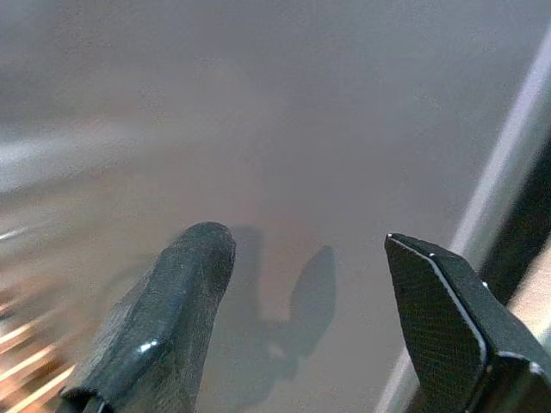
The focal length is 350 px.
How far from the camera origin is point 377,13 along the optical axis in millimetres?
119

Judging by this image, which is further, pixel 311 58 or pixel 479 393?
pixel 311 58

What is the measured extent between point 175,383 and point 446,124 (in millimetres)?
114

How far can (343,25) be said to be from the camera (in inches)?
4.94

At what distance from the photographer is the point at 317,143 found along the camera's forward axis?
146 millimetres

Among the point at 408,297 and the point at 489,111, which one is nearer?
the point at 408,297

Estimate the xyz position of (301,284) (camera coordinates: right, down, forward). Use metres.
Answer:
(0.013, 0.038, 0.178)

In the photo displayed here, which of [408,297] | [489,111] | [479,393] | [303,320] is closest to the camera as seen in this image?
[479,393]

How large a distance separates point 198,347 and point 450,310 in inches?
2.02

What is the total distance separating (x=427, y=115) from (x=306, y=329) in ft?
0.406

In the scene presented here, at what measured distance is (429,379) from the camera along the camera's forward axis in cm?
7.5

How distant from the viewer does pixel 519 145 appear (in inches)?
4.42

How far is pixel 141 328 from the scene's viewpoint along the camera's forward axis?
5.9cm

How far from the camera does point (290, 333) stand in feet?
0.643

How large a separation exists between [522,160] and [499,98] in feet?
0.072

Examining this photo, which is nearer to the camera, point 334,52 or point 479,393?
point 479,393

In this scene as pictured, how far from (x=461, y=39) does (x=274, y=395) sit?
0.217 metres

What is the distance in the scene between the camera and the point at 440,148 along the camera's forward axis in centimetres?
12.3

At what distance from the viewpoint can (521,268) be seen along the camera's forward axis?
128 mm

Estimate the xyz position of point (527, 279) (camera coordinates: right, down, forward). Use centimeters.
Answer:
(9.3, 2.6, 12.8)

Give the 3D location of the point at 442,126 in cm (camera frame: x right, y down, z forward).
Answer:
(5.8, -2.9, 12.1)

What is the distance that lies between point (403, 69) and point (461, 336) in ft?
0.303

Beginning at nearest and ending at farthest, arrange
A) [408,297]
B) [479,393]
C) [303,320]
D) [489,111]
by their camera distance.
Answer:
1. [479,393]
2. [408,297]
3. [489,111]
4. [303,320]
